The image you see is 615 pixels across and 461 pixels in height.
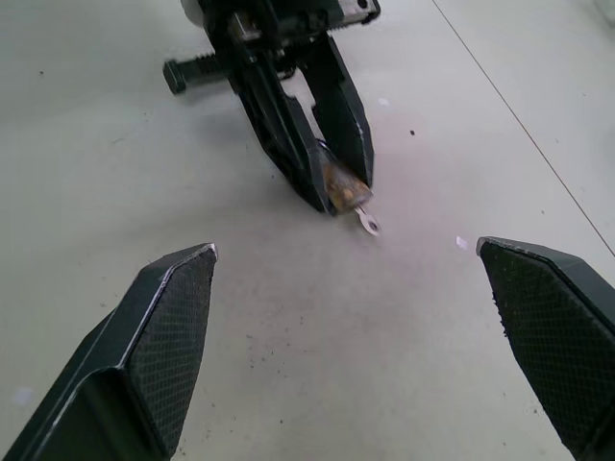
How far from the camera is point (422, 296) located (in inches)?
7.09

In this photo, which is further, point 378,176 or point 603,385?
point 378,176

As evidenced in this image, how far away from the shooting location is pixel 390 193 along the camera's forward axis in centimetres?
20.3

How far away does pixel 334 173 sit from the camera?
0.185 m

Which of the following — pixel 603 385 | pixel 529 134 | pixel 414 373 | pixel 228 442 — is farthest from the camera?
pixel 529 134

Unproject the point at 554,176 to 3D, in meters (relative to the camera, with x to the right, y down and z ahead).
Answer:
(0.172, -0.037, 0.254)

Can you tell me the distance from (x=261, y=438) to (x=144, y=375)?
0.288 feet

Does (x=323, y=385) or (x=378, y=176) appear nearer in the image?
(x=323, y=385)

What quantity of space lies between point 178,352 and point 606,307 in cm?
7.7

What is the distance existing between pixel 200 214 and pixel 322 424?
100mm

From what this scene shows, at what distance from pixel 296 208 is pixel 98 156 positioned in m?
0.092

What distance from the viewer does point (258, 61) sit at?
154 mm

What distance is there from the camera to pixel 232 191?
17.6 centimetres

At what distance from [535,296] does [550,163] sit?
0.747ft

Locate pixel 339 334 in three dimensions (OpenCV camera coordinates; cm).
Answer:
(1.6, 4.5, 16.2)

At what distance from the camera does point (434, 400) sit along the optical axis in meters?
0.158

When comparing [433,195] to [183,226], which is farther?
[433,195]

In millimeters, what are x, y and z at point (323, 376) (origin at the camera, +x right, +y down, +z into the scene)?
(8, 59, 152)

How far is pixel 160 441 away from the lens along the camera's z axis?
66mm

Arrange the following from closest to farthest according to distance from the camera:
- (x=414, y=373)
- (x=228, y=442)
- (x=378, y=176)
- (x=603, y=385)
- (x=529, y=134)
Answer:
(x=603, y=385)
(x=228, y=442)
(x=414, y=373)
(x=378, y=176)
(x=529, y=134)

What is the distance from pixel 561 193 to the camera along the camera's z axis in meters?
0.248

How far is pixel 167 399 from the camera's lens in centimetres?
6.8

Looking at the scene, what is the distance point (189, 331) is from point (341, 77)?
139 mm
